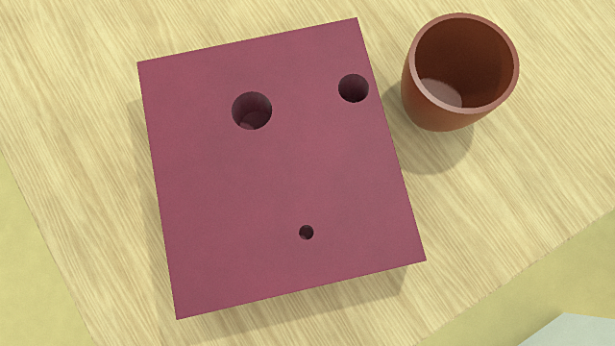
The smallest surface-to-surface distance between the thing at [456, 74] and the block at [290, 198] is 1.9 cm.
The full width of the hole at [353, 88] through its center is 2.2 cm.
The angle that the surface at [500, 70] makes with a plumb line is 3 degrees.
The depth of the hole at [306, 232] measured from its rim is 1.4 cm.
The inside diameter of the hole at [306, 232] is 1.0 cm.
